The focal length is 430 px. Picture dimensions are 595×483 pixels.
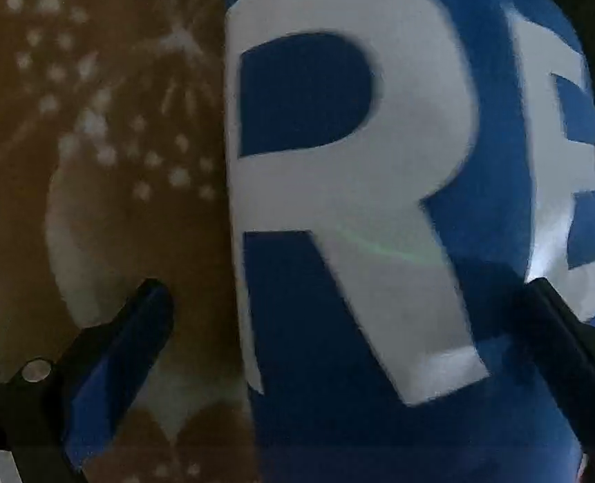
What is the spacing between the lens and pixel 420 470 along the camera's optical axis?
8.9 cm

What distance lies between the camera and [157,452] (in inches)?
4.69

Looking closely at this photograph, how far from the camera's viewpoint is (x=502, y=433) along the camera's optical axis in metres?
0.092

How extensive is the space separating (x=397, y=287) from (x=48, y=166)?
9.4 cm

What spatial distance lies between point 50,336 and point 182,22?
105 millimetres

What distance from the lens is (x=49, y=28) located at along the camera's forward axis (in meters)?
0.094

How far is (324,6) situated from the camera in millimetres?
88

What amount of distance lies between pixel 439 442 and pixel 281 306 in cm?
5.0

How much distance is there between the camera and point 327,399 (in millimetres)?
95

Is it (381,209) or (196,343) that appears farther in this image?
(196,343)

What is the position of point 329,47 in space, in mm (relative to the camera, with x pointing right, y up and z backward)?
(7, 44, -89)

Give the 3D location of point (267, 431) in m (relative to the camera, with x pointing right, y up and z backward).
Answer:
(-0.009, -0.051, -0.106)

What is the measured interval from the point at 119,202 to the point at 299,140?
5.7 centimetres

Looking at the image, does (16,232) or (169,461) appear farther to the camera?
(169,461)

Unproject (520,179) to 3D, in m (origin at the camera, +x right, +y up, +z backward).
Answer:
(0.056, 0.014, -0.096)

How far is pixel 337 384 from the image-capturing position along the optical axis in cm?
9.4

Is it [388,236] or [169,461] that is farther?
[169,461]

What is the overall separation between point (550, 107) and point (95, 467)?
0.173 metres

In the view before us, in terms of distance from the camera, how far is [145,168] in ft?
0.390

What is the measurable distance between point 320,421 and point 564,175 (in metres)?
0.096

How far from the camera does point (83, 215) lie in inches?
4.22
